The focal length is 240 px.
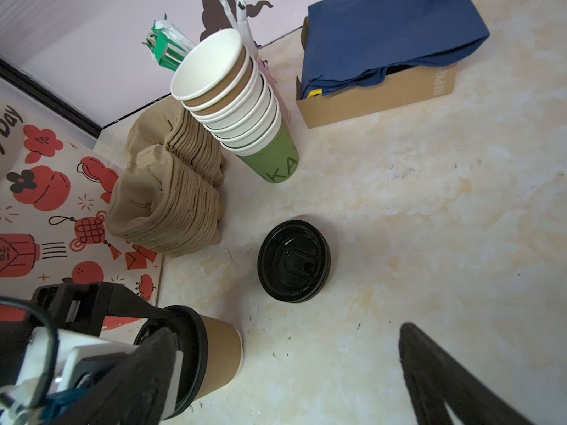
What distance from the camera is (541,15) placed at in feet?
0.977

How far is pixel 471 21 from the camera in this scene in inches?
9.96

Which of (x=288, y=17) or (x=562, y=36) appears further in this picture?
(x=288, y=17)

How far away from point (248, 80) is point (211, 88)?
0.038 metres

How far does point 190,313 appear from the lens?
0.243 meters

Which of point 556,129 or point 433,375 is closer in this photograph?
point 433,375

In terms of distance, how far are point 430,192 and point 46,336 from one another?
35.6 cm

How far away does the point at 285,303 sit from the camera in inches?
11.95

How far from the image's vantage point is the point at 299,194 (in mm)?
357

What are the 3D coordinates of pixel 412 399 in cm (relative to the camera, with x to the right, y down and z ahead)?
(5.0, 6.7, 9.3)

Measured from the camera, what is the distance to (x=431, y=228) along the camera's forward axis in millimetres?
263

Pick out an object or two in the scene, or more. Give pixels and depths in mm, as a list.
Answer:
- pulp carriers (168, 198): 278 mm
- tabletop (470, 220): 249 mm
- paper cup (222, 353): 257 mm

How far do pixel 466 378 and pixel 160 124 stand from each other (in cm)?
44.7

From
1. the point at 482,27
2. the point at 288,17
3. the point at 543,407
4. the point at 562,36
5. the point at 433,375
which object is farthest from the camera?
the point at 288,17

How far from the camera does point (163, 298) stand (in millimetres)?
395

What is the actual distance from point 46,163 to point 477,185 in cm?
52.5

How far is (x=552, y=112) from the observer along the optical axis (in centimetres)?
25.3

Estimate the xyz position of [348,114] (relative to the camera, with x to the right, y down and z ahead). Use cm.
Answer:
(9.9, -14.0, 35.7)
